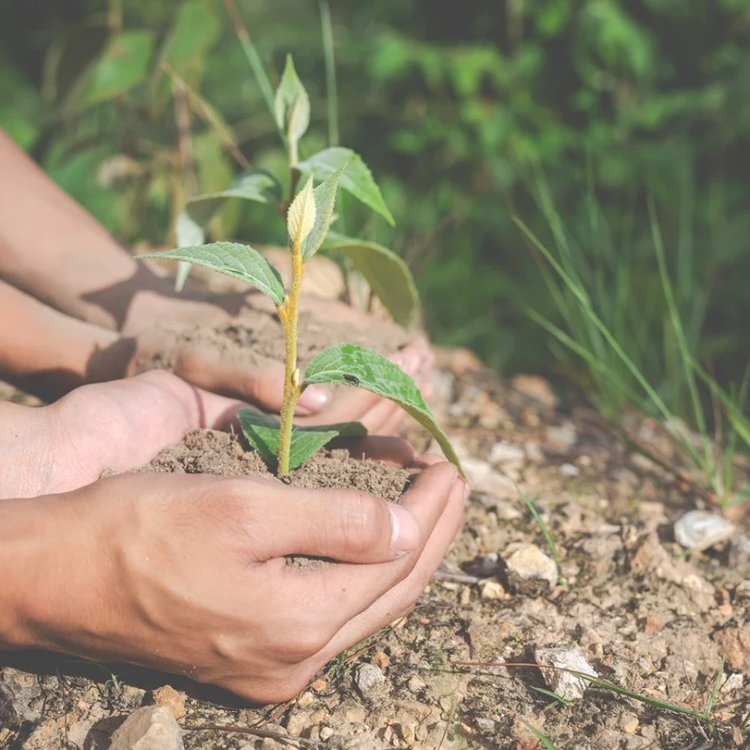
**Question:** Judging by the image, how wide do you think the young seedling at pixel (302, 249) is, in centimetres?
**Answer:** Approximately 11 cm.

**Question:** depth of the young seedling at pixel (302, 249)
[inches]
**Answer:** Approximately 21 in.

